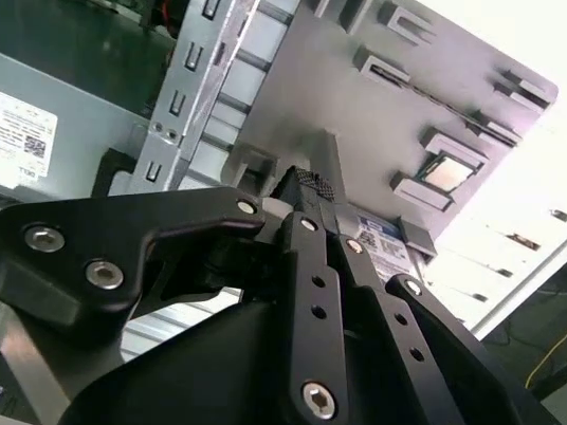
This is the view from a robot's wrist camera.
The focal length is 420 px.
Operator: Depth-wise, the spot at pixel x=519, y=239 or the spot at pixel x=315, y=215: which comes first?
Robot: The spot at pixel x=315, y=215
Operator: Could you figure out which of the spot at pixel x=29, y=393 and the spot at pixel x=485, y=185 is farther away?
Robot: The spot at pixel x=485, y=185
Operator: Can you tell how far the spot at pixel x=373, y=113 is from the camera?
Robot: Approx. 35.3cm
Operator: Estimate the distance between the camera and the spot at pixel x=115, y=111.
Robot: Approx. 20.1cm
